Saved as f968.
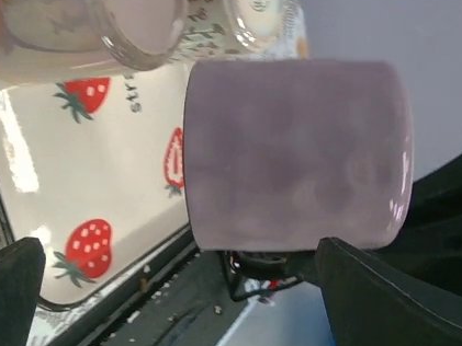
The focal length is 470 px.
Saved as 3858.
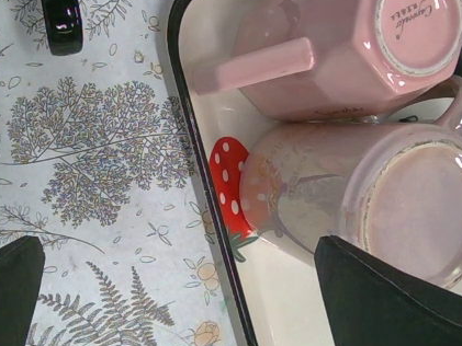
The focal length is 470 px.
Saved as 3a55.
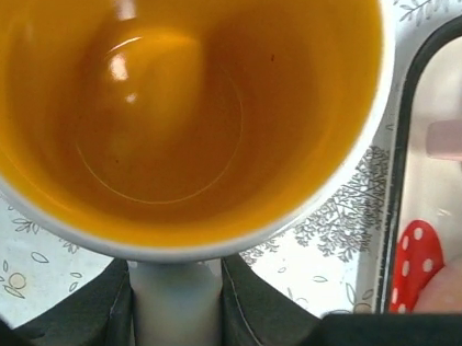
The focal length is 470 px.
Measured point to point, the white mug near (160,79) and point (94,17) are 0.031 m apart.
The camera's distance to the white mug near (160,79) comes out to 0.160 m.
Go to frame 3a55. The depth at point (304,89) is 0.119 m.
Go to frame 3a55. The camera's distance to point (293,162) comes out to 0.109 m.
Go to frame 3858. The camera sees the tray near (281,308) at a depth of 0.329 m.
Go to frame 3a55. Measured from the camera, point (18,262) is 0.201 m away.
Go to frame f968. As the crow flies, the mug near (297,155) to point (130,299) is 0.300 m.
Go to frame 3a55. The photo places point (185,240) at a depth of 0.088 m.
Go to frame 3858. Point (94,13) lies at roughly 0.269 m from the camera.
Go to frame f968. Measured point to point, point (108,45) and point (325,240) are 0.160 m apart.
